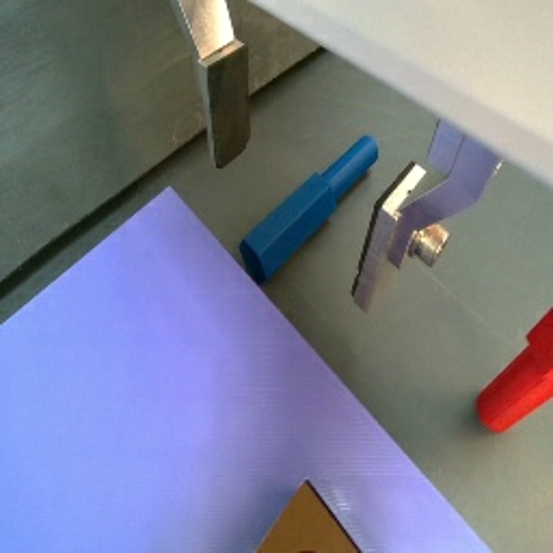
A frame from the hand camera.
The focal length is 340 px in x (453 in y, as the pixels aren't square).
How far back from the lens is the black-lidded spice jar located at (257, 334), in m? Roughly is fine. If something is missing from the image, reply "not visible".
not visible
Point to the violet slab. If something is missing from the image, reply "not visible".
(154, 392)
